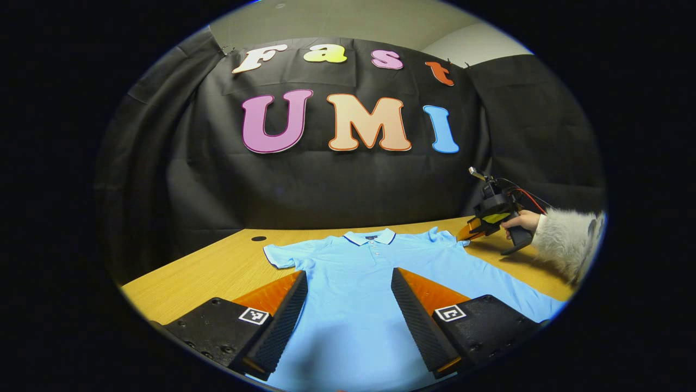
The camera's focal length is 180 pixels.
Point 416,194 has a depth from the camera of 27.0 in.
The z-distance from the camera to point 343,179 is 25.9 in.
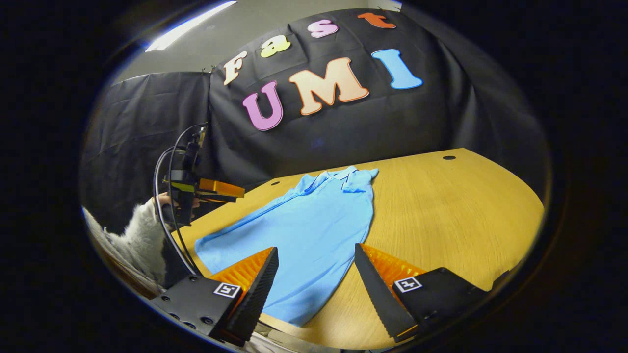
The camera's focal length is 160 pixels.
Point 310,204 has a depth from the camera of 16.2 in.
The z-distance from the camera to point 327,78 is 25.1 in.
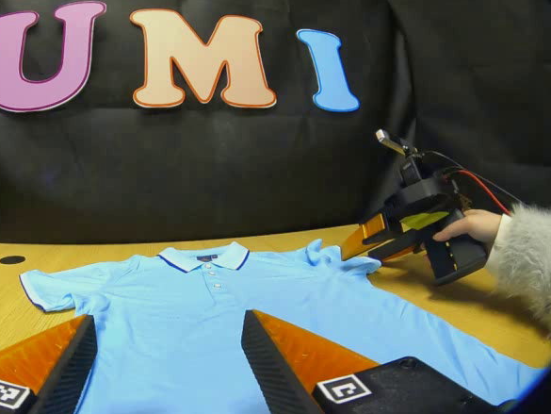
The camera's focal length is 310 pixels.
Point 131,172 has a depth from the camera of 23.0 in.
The z-distance from the camera to point 9,234 is 19.1 in.
